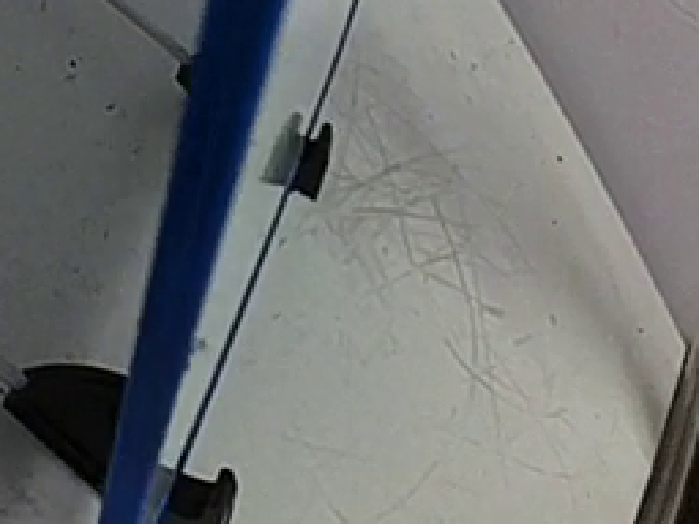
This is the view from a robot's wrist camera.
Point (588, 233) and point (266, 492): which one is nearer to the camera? Going with point (266, 492).
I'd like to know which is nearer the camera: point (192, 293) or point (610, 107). Point (192, 293), I think.
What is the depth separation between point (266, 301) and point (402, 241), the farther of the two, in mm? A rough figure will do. The gap is 100 mm.
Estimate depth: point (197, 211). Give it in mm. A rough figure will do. Somewhere near 78 mm.
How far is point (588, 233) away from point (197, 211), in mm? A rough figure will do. That's roughly 619 mm.
